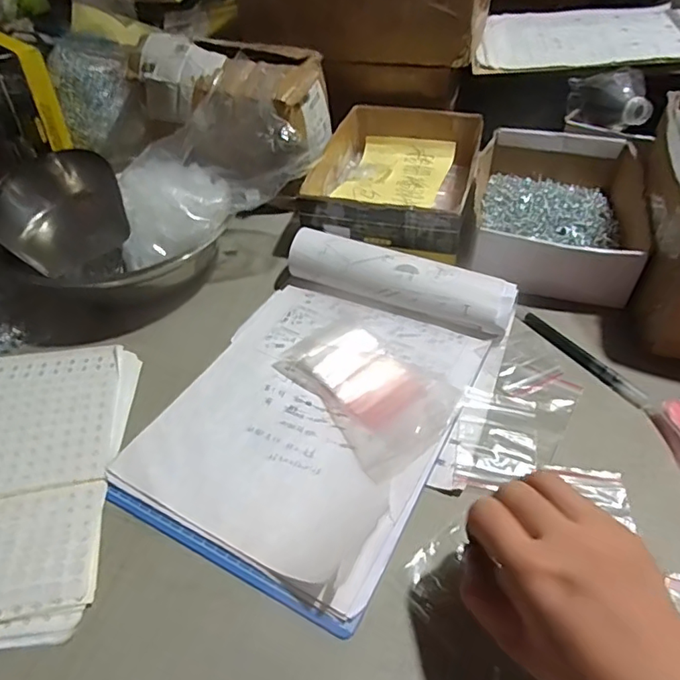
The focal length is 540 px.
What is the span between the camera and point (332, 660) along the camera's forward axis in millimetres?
318

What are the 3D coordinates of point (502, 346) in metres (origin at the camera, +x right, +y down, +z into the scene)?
(0.147, 0.006, 0.485)

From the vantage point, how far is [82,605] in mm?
341

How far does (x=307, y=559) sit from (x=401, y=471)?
0.309ft

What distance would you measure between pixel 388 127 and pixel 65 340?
49.5 centimetres

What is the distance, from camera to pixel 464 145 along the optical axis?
726mm

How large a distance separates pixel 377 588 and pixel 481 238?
350 mm

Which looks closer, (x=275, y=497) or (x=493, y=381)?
(x=275, y=497)

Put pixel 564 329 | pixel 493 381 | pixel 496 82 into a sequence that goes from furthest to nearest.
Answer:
pixel 496 82
pixel 564 329
pixel 493 381

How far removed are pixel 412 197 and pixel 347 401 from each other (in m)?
0.310

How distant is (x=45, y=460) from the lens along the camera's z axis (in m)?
0.414

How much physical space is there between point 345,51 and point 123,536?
24.14 inches

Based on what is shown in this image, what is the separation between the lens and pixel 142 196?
0.540m

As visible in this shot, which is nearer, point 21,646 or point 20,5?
point 21,646

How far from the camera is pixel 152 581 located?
1.154ft

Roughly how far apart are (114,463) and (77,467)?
0.090 ft

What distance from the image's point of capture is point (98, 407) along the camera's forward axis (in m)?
0.453

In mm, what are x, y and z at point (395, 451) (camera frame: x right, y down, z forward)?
(43, 86, 415)

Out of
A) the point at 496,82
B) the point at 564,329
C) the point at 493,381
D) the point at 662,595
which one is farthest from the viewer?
the point at 496,82

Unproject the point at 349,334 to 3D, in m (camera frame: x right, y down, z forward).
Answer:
(0.009, -0.004, 0.481)

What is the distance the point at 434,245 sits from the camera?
0.560 metres

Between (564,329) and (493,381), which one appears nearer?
(493,381)

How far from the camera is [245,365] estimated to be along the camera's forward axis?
480 mm
